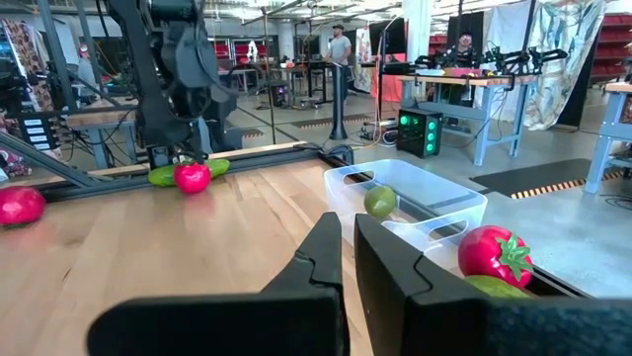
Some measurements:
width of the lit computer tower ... 0.44 m
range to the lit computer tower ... 3.37 m
